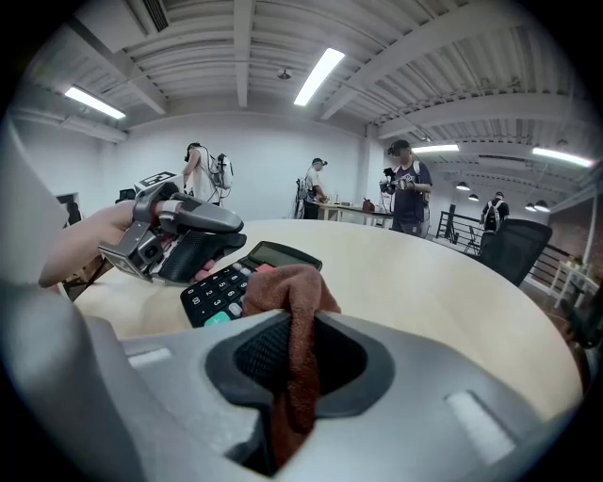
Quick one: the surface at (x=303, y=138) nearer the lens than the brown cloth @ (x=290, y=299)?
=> No
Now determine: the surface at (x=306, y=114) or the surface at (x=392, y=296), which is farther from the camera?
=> The surface at (x=306, y=114)
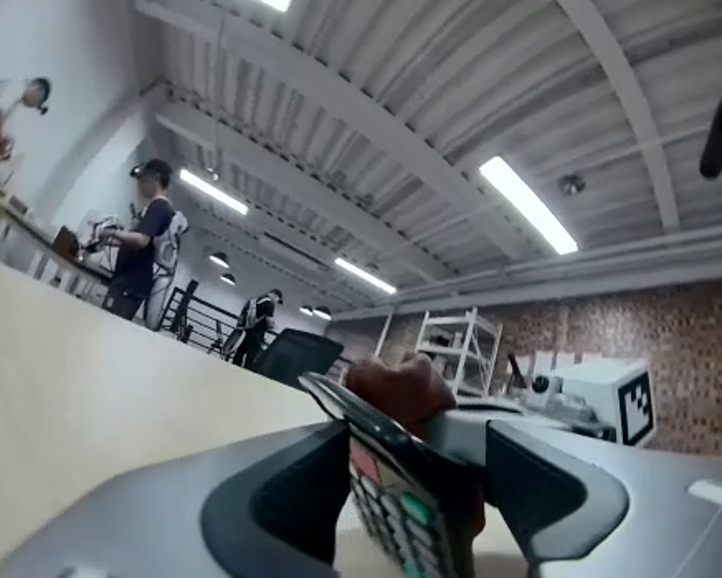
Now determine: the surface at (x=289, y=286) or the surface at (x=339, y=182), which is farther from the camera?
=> The surface at (x=289, y=286)
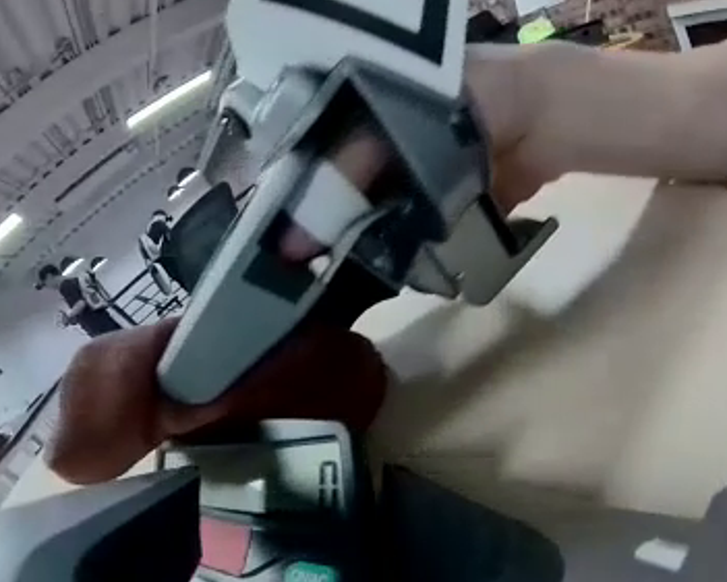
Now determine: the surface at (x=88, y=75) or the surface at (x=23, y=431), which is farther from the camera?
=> The surface at (x=88, y=75)
